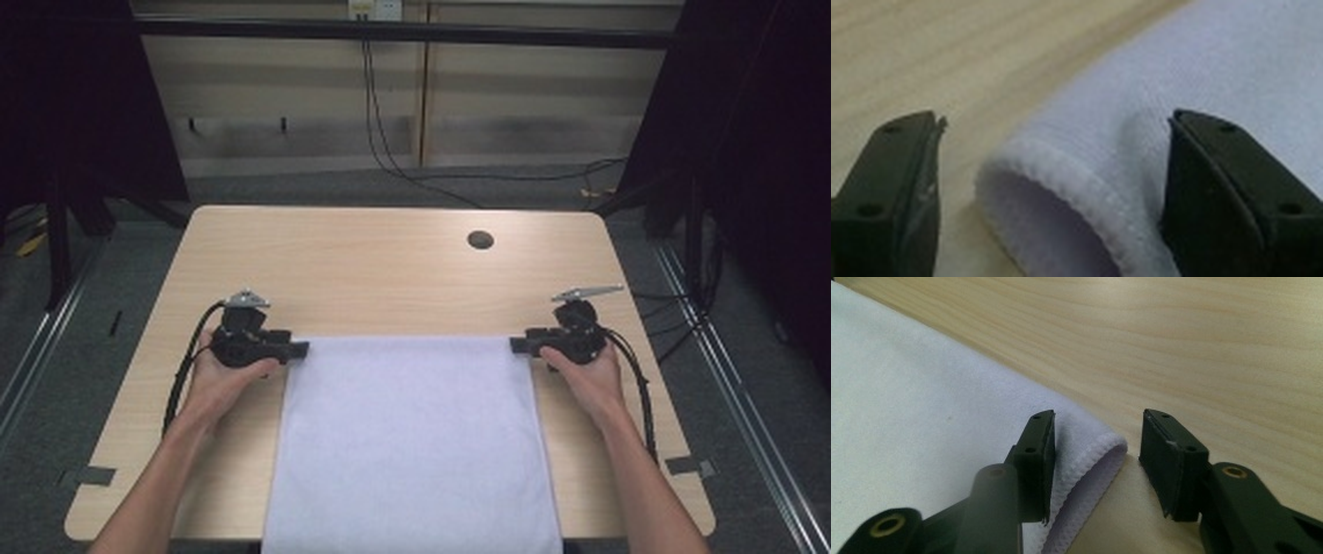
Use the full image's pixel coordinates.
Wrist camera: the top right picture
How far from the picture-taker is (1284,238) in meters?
0.073

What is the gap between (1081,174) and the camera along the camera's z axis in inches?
3.74

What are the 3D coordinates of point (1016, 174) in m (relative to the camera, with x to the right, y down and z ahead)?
(-0.010, 0.005, 0.095)

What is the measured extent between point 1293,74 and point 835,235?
11.5 centimetres

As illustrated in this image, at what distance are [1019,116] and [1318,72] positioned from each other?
0.074m

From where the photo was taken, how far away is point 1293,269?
74 mm

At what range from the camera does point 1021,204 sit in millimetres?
99

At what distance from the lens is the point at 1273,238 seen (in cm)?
7.3

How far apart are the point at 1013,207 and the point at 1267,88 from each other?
70mm

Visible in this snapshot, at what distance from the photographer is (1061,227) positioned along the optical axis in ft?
0.331

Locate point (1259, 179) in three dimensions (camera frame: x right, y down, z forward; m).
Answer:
(0.023, 0.005, 0.081)

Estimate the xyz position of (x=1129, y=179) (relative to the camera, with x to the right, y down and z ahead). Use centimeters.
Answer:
(0.8, 0.6, 10.1)

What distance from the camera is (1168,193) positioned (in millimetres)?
97

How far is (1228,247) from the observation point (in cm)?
8.1

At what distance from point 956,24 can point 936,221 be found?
0.065m

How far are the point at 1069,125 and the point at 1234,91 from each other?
4.8 cm

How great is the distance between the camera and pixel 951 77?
13.3cm

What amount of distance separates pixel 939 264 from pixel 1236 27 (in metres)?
0.086
